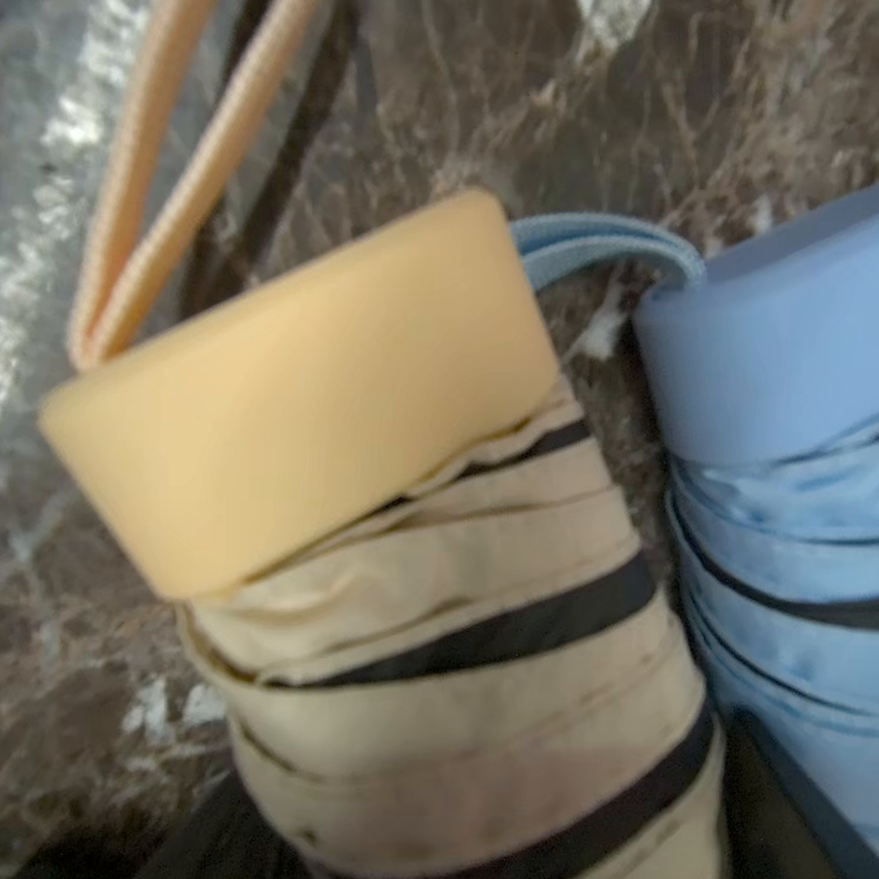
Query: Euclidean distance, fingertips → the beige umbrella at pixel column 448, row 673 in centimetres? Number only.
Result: 4.8
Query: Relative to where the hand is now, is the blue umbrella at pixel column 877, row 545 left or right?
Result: right
